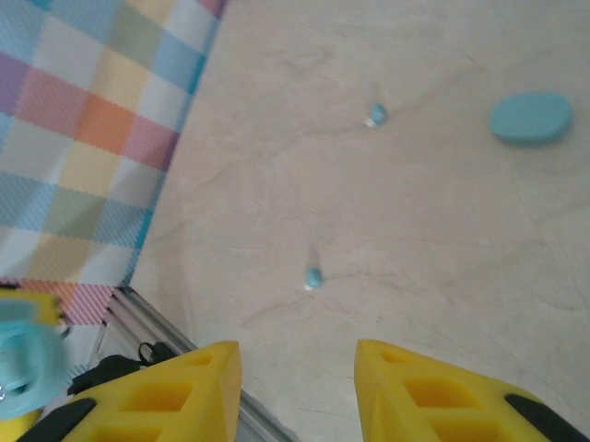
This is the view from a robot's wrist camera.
tool tip to the closed case @ (530, 119) - 31 cm.
